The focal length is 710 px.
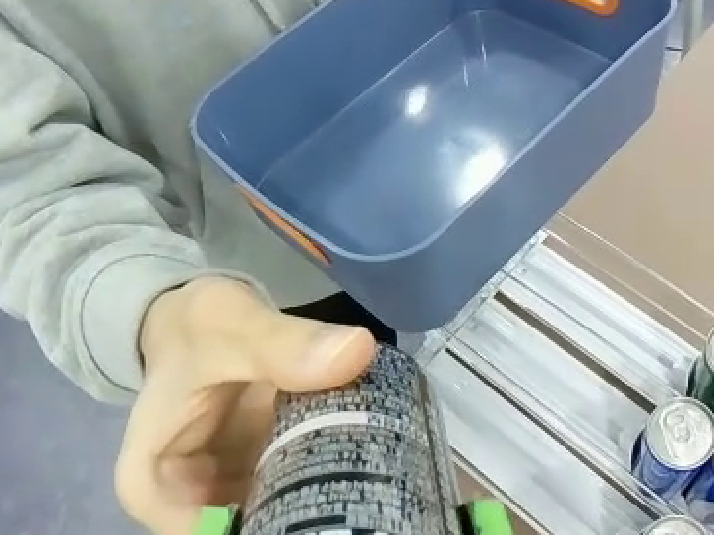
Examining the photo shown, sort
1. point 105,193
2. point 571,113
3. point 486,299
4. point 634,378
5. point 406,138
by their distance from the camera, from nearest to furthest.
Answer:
point 571,113, point 105,193, point 406,138, point 634,378, point 486,299

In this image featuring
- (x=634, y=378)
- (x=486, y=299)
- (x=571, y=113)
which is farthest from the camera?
(x=486, y=299)

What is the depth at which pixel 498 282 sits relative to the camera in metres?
0.684

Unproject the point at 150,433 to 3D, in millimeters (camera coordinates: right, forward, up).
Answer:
(-72, 236, -57)

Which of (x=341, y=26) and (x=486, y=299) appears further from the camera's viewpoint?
(x=486, y=299)

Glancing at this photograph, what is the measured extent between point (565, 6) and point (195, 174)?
30.6cm

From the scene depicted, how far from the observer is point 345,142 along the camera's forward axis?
0.507m

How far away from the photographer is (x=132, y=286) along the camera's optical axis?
304mm

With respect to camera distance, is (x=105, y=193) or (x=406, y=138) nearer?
(x=105, y=193)

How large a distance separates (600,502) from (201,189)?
0.424 m

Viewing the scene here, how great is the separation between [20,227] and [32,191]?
2.6cm

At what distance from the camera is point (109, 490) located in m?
1.700

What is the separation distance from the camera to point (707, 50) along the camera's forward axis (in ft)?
2.467

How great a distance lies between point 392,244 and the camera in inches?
18.03

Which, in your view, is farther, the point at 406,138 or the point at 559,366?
the point at 559,366

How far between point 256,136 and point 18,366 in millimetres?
1829

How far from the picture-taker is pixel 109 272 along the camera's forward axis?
0.318 m

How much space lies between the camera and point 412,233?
1.507ft

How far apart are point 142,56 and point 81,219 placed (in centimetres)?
15.4

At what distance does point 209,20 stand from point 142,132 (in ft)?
0.316

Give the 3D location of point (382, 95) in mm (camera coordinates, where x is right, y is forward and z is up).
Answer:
(19, 521, 129)

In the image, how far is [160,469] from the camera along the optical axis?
23.5 centimetres

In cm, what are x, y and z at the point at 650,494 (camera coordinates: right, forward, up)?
(24.7, 53.7, -18.7)
